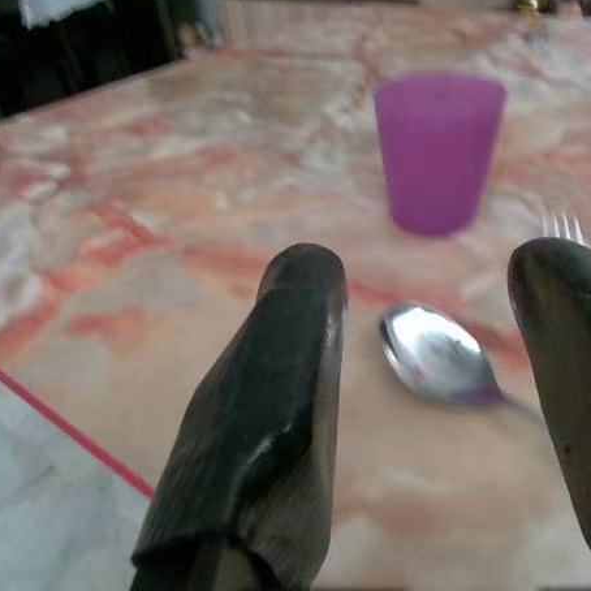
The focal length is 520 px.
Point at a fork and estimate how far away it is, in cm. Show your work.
Position in the image: (563, 227)
Endpoints: (540, 222), (582, 232)
Size in the image = √((582 − 540)² + (232 − 222)²) = 43 px
Real size ≈ 2.6 cm
Distance from the camera = focal length × real size ÷ size in the image = 520 × 2.6 ÷ 43 = 31.4 cm
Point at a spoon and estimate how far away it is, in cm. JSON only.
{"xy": [439, 354], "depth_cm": 22.4}
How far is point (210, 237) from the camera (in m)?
0.33
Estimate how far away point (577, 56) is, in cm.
63.4
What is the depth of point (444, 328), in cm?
23.0
